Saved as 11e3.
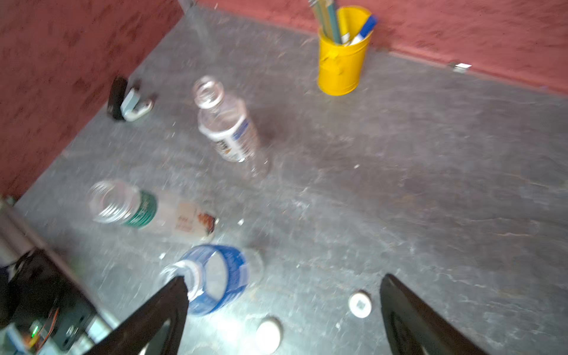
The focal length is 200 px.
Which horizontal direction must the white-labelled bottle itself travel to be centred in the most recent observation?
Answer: right
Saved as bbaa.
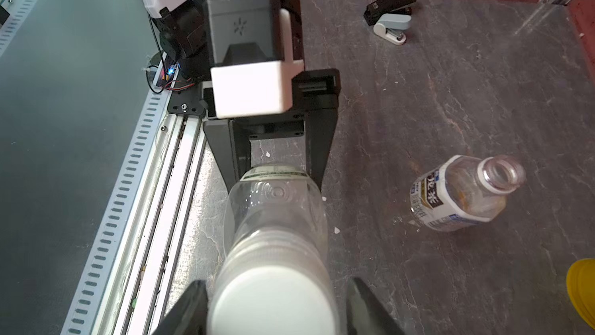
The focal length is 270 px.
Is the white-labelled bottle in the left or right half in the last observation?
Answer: right
